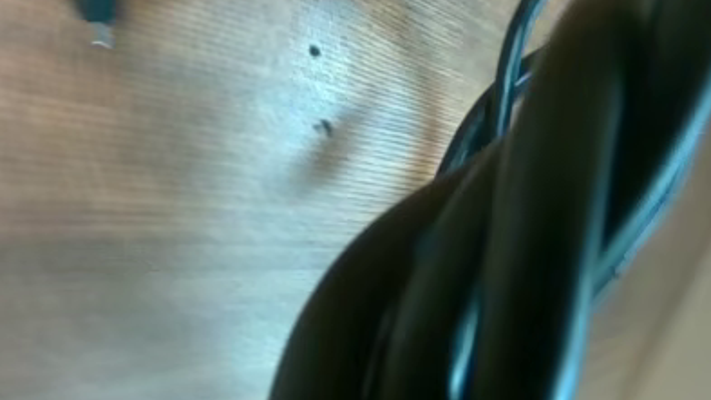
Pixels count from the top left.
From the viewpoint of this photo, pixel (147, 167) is 7.5 inches away.
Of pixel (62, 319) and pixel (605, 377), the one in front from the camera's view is pixel (62, 319).
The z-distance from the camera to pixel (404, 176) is 11.0 inches.
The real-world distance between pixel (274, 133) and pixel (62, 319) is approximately 3.6 inches.
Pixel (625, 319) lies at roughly 27.0 inches from the camera.
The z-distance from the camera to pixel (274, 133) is 8.6 inches.
